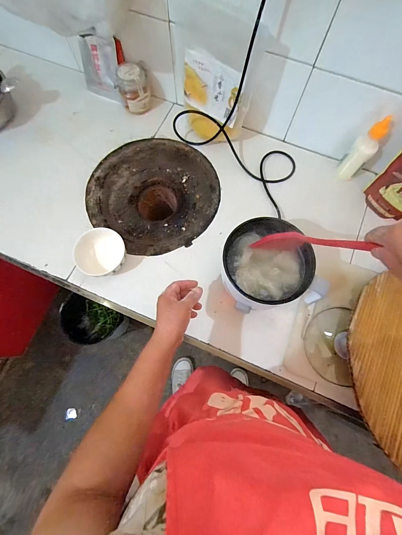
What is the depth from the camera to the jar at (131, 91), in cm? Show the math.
Edges: (128, 62), (140, 114)
True span parallel to the image plane ≈ 14.6 cm
Span in pixels = √((140 - 128)² + (114 - 62)²) = 53 px
Focal length ≈ 260 px
Depth = focal length × true span / span in pixels = 260 × 14.6 / 53 = 71.6 cm
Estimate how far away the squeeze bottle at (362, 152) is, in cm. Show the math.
Edges: (393, 119), (337, 175)
True span parallel to the image plane ≈ 18.8 cm
Span in pixels = √((393 - 337)² + (175 - 119)²) = 79 px
Depth = focal length × true span / span in pixels = 260 × 18.8 / 79 = 61.9 cm
